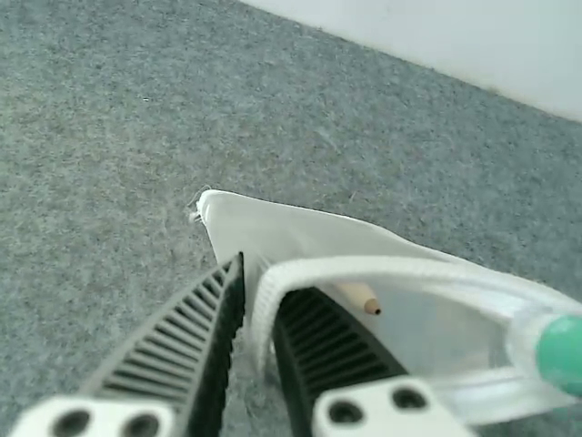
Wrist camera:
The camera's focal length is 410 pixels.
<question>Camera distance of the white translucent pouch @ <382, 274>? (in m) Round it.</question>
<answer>It's 0.12m away.</answer>
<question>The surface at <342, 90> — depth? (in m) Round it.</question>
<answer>That's 0.37m.</answer>
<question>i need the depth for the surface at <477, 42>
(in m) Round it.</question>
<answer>Around 0.38m.</answer>
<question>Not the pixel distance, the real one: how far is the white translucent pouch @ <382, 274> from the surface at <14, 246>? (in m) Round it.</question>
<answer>About 0.23m, straight-line.</answer>
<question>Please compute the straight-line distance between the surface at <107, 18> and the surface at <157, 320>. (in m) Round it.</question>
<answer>My estimate is 0.34m.</answer>
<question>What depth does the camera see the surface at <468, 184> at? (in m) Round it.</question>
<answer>About 0.35m.</answer>
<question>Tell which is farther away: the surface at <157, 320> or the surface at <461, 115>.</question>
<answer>The surface at <461, 115>, I'd say.</answer>
